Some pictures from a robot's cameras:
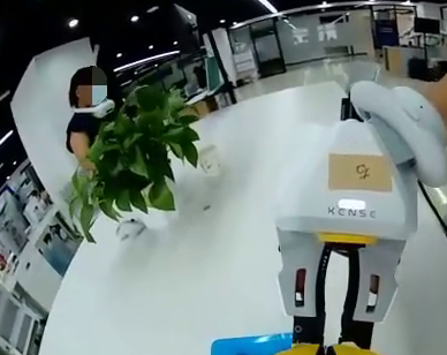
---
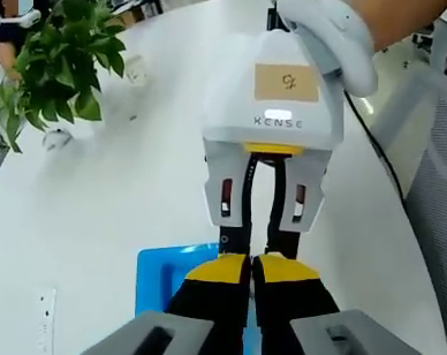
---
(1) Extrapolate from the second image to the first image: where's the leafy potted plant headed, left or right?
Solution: right
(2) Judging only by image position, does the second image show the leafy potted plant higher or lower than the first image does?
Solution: higher
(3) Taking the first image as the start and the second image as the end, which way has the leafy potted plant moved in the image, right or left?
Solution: left
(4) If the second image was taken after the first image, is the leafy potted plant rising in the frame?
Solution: yes
